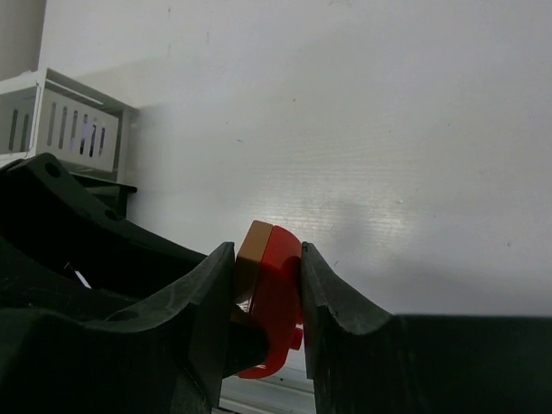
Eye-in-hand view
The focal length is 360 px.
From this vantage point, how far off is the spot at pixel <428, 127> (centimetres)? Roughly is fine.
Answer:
Estimated at 32 centimetres.
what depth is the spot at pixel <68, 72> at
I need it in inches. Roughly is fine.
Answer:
Roughly 23 inches from the viewpoint.
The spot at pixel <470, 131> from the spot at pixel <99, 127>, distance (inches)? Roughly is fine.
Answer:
My estimate is 16 inches.
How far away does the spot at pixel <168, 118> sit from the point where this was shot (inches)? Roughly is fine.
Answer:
About 18 inches from the camera.
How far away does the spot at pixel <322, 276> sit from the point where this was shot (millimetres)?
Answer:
108 millimetres.
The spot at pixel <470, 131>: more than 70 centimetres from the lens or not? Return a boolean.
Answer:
False
